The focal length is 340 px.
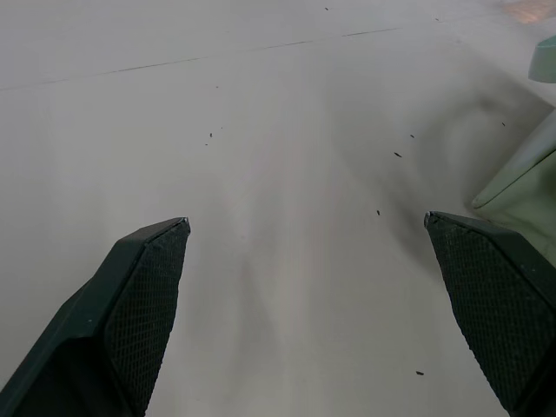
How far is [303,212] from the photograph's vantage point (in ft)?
0.652

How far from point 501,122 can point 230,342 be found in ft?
0.968

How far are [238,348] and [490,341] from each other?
0.101 m

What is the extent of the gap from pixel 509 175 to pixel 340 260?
0.120m

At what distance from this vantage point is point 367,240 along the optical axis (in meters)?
0.194

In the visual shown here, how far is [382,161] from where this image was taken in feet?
0.787

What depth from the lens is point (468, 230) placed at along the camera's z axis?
0.082 meters

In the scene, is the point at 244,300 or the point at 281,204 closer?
the point at 244,300

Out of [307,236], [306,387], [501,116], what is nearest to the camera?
[306,387]

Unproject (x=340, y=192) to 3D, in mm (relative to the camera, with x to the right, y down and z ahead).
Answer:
(38, -10, 214)

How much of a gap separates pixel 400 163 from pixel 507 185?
6.7cm

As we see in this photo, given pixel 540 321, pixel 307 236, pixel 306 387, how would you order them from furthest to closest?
pixel 307 236
pixel 306 387
pixel 540 321

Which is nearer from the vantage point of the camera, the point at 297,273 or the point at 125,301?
the point at 125,301

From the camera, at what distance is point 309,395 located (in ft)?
0.457

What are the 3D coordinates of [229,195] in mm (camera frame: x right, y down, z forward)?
(-28, -8, 196)

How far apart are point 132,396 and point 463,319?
0.076 m

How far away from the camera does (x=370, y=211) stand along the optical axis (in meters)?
0.208

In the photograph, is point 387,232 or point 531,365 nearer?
point 531,365

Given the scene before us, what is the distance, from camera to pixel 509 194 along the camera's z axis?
207mm

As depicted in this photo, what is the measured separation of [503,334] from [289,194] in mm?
147

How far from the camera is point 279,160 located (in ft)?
0.728

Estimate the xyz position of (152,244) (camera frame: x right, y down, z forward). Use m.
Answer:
(-0.028, 0.008, 0.076)

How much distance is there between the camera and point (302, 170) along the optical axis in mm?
220
